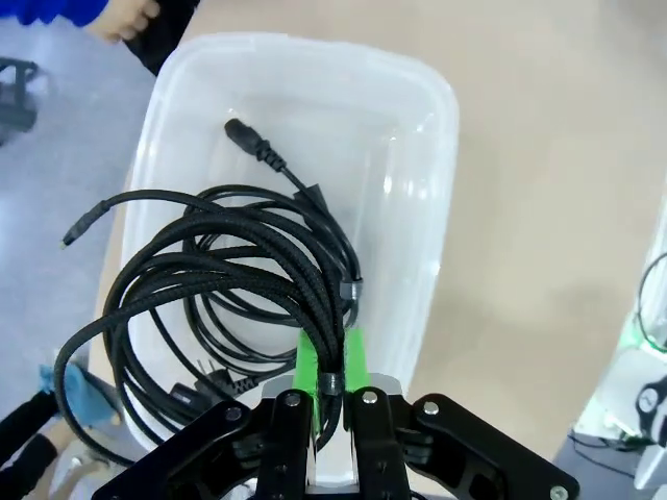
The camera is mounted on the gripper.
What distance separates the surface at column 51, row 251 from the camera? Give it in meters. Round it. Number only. 1.26
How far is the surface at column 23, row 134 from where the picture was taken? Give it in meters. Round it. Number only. 1.19
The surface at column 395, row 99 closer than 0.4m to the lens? Yep.
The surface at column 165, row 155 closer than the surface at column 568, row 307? Yep.
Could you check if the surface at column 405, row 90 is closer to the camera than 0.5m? Yep.
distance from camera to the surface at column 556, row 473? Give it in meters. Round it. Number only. 0.07
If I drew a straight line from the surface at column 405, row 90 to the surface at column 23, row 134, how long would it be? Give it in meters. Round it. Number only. 1.74
